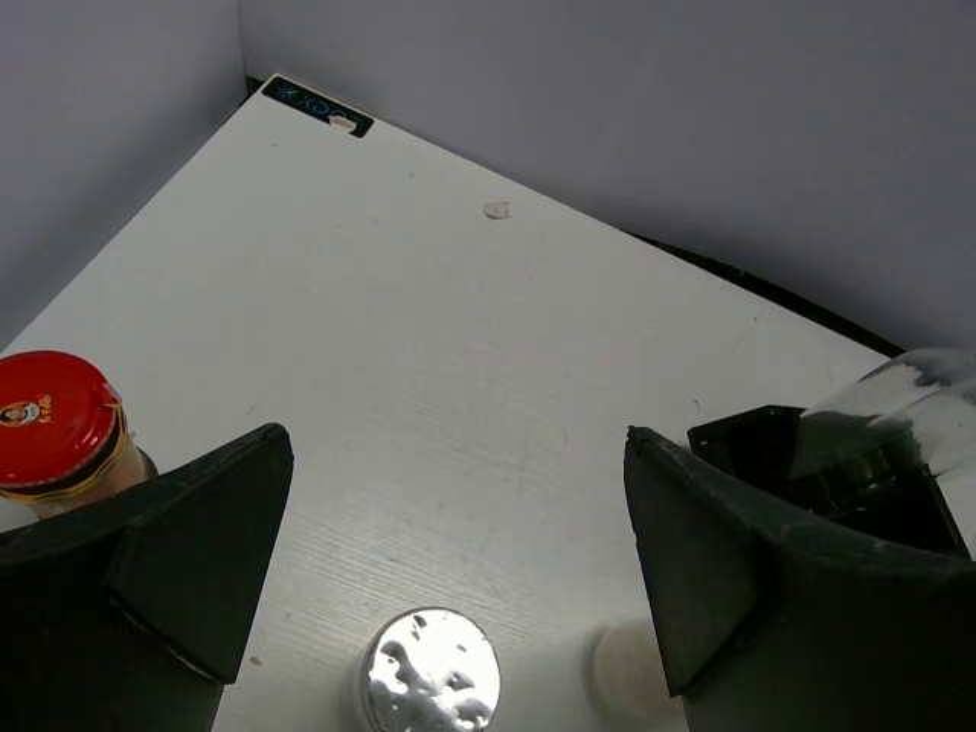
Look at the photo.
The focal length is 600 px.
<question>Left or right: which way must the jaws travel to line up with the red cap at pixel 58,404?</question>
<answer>left</answer>
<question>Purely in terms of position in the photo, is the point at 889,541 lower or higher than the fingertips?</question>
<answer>lower</answer>
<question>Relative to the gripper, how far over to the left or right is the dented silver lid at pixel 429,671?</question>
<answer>left by 14 mm</answer>
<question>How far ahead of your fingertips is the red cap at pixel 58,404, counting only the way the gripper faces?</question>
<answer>76 mm</answer>
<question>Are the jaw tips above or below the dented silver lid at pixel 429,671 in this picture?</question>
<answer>above</answer>
